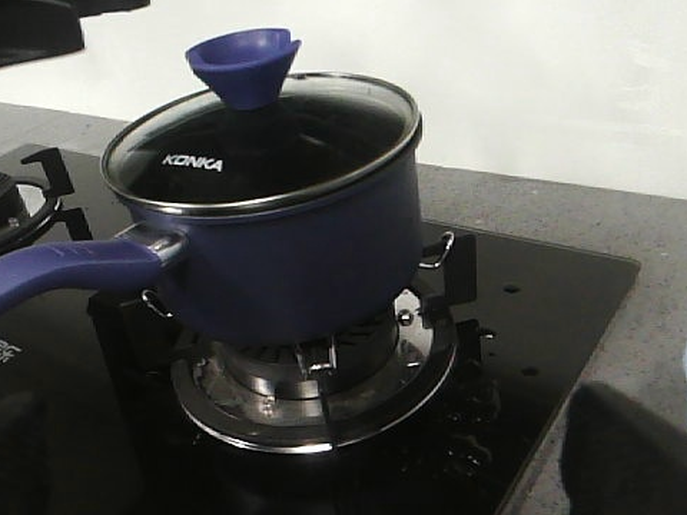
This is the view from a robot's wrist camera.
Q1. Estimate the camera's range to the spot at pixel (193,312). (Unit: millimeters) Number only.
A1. 359

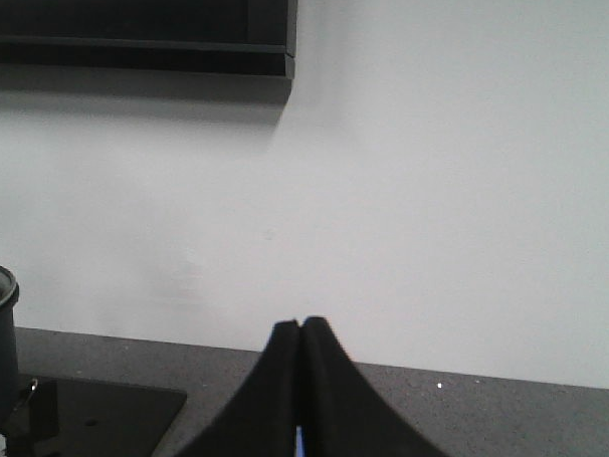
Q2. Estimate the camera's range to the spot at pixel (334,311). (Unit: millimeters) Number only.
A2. 560

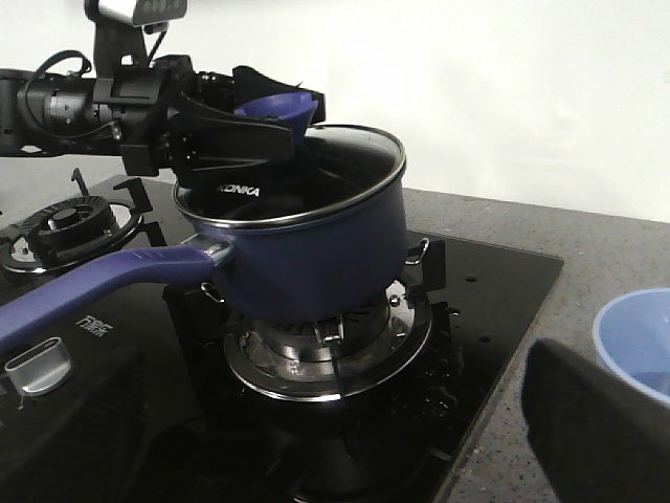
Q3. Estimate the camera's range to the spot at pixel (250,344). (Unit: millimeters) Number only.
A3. 423

